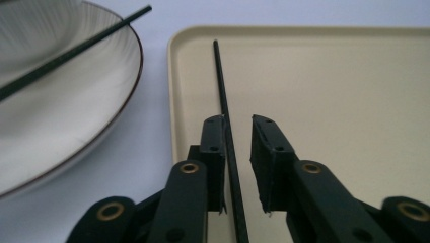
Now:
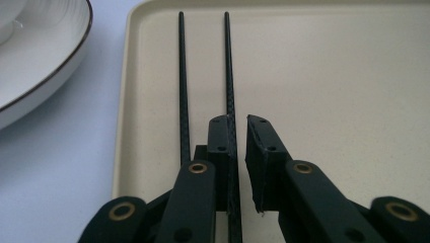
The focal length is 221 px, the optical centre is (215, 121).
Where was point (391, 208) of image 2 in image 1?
on the gripper
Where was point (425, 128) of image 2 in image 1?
out of view
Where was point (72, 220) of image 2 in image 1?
out of view
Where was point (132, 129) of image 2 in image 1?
hidden
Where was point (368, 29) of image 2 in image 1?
[389, 62]
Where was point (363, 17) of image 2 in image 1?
[384, 49]
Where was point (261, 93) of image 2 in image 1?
[295, 126]
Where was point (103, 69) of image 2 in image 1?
[148, 96]
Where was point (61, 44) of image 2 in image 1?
[108, 70]
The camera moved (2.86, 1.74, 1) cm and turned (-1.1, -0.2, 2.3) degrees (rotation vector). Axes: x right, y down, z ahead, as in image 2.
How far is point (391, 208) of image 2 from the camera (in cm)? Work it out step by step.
Match in image 1: it moves with the camera, so can't triangulate
Estimated depth ≈ 5.4 cm
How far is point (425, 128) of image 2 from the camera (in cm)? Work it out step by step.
Match in image 1: out of view, so can't triangulate
Estimated depth ≈ 14.6 cm
